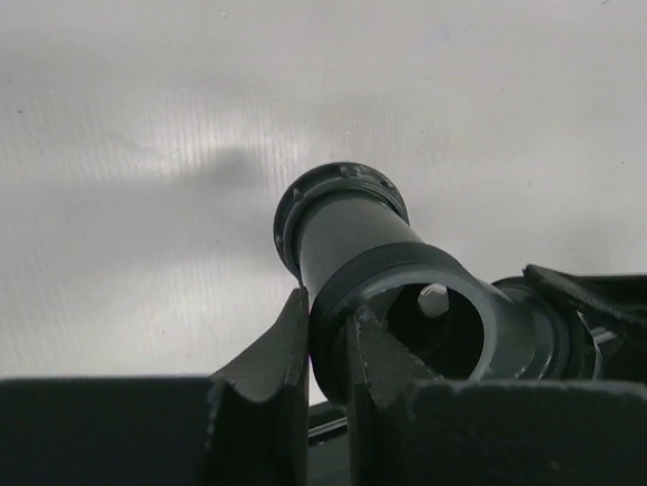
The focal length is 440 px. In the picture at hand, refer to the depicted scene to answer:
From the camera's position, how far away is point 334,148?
33.6 centimetres

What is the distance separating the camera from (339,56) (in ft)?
1.06

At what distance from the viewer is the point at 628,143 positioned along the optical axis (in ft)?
1.60

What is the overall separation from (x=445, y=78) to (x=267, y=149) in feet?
0.55

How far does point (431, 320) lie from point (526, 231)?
13.09 inches

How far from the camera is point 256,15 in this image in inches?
11.51

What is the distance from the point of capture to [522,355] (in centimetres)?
19.1

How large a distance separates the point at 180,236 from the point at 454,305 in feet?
0.69

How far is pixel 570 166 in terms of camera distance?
45.3 cm

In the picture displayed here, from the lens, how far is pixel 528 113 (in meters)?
0.41

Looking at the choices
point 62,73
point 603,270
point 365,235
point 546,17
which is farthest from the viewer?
point 603,270

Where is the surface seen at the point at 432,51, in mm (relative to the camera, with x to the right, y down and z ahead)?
(89, -156, 355)

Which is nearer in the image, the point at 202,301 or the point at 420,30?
the point at 202,301

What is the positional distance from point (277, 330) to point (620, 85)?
52.4cm

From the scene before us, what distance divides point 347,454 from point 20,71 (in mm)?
377

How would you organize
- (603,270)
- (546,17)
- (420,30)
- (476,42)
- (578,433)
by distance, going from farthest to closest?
1. (603,270)
2. (546,17)
3. (476,42)
4. (420,30)
5. (578,433)

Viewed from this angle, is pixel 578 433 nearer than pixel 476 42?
Yes

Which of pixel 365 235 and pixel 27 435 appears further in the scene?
pixel 365 235

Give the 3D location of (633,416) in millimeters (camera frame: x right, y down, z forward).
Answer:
(23, 13, 31)

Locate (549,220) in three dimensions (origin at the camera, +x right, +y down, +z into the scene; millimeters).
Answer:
(240, -24, 455)

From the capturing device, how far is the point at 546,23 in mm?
400

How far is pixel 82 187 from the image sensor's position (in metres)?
0.27

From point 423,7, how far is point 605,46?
0.761ft
